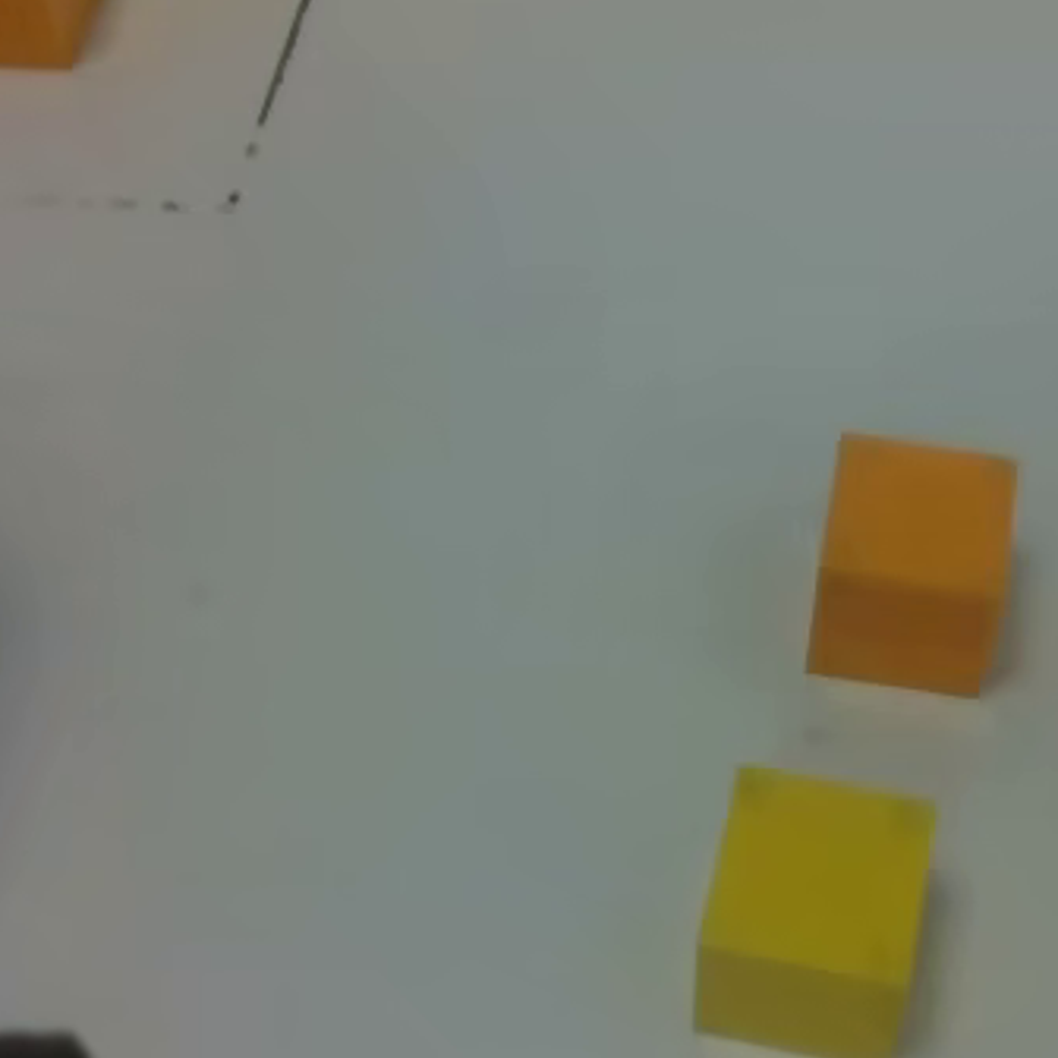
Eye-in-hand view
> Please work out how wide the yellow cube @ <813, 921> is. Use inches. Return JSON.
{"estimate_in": 1.6}
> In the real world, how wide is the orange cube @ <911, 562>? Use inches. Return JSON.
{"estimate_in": 1.6}
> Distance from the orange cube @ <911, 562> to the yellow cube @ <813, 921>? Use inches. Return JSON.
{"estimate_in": 3.6}
